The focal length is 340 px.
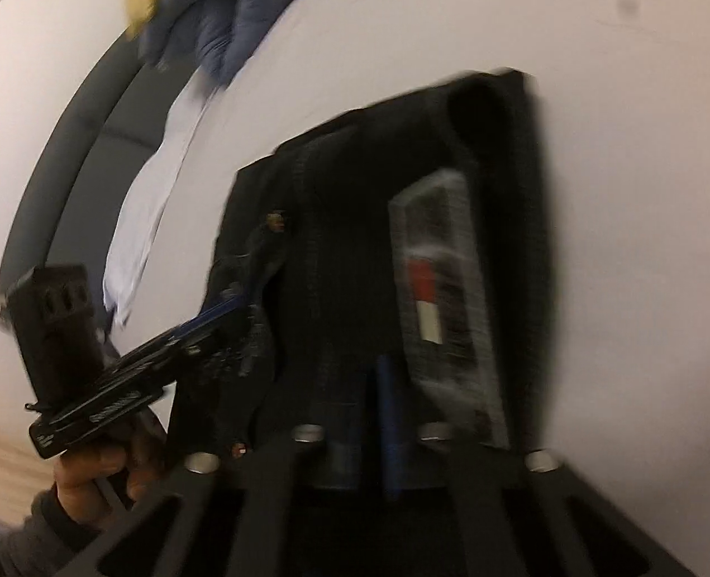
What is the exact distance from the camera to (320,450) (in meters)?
0.080

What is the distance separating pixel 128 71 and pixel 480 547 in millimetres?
2174

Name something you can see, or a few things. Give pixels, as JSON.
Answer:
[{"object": "denim", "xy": [340, 229]}, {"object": "label", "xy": [440, 274]}]

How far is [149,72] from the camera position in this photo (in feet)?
4.516

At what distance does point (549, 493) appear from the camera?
5.6cm

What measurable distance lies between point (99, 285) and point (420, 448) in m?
1.775

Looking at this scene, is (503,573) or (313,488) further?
(313,488)

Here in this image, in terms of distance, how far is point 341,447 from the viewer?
80 mm

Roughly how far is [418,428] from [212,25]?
1120 mm

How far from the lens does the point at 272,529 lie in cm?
5.1

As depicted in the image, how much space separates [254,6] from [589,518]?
1.045 metres

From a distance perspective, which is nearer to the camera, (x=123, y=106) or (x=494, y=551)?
(x=494, y=551)

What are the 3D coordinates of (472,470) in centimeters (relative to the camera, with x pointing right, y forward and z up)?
(2.5, 6.6, -4.0)

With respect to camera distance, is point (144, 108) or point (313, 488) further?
point (144, 108)

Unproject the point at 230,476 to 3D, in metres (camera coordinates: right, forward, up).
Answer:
(-0.029, 0.068, -0.043)

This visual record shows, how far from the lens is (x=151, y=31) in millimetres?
747

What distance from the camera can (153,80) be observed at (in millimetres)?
1401

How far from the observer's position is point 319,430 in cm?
8.6
